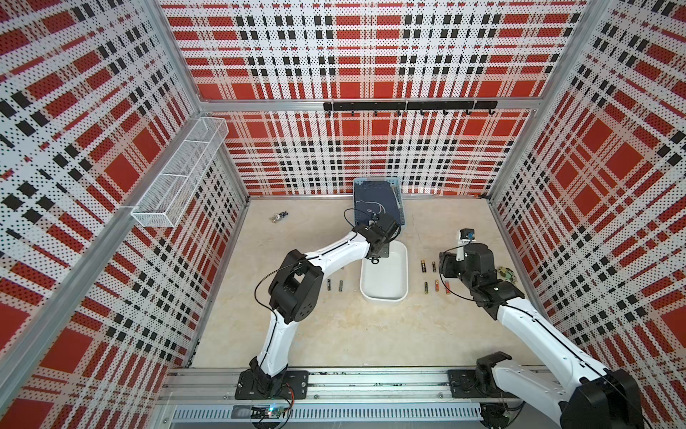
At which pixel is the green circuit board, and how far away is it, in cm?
(269, 411), 70.3 cm
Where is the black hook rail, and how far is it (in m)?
(469, 104), 0.901 m
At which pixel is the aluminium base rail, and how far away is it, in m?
(335, 399), 0.733 m
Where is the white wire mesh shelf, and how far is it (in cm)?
(166, 200), 70.7 cm
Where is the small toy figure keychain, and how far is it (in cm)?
(274, 218), 113.0 cm
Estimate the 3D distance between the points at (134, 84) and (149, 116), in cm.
7.8
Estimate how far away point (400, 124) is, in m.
1.003
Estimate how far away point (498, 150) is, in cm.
109.1
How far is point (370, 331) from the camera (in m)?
0.851
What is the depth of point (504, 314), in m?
0.548
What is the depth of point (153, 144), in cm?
74.1
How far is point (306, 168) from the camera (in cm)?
117.6
